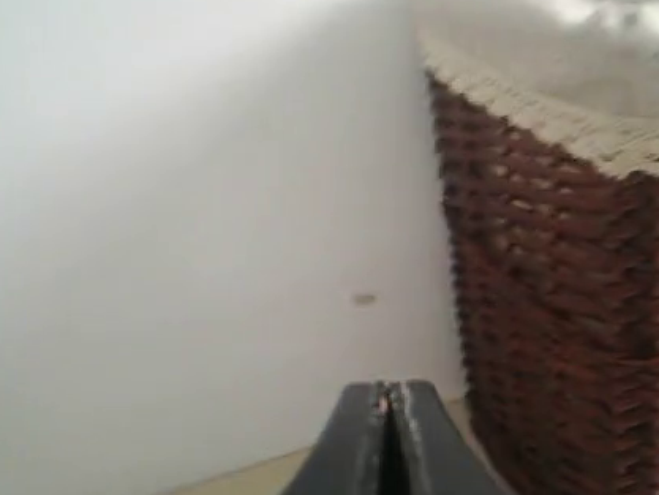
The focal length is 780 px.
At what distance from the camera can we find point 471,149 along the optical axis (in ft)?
1.491

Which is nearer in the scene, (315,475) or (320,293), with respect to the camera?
(315,475)

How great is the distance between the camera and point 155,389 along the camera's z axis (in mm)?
592

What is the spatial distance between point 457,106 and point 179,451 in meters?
0.350

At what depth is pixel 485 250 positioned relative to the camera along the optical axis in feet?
1.581

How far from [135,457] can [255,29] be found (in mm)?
337

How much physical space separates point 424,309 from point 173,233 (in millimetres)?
206

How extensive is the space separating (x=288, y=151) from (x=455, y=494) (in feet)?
1.512

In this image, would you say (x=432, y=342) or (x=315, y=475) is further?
(x=432, y=342)

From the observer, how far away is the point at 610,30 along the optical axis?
286 mm

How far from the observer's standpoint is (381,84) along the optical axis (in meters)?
0.525

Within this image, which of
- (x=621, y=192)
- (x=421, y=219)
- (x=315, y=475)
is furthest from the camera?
(x=421, y=219)

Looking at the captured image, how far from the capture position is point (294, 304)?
58.8cm

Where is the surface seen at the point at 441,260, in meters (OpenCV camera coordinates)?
(0.087, 0.010, 0.600)

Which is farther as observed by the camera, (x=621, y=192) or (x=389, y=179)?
(x=389, y=179)

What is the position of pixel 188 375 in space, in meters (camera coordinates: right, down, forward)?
(-0.105, 0.096, 0.594)

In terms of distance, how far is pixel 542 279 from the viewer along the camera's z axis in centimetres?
41.1

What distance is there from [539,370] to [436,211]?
0.553ft

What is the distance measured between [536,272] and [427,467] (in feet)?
1.125

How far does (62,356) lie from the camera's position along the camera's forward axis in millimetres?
562

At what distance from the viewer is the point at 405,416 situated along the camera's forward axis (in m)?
0.102

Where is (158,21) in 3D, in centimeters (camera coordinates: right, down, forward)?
(-10.3, -13.7, 47.9)

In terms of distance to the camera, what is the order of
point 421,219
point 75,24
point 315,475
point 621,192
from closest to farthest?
1. point 315,475
2. point 621,192
3. point 75,24
4. point 421,219
